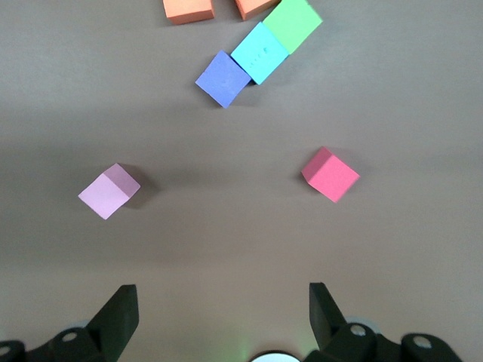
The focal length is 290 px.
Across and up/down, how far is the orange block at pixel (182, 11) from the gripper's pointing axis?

left: 6.9 cm / up: 26.1 cm

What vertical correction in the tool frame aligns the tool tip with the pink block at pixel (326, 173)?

up: 3.9 cm

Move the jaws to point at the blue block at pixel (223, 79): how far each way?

left: 1.5 cm / up: 17.6 cm

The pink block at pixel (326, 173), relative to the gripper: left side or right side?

right

